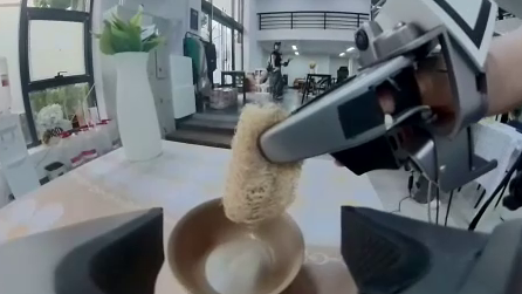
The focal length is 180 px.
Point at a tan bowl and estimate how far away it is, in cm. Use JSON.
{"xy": [237, 255], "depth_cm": 15.0}
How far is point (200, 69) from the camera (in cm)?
339.0
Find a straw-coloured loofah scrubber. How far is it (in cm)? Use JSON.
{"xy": [262, 165], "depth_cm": 12.6}
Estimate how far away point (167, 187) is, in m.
0.266
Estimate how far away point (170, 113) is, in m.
2.622
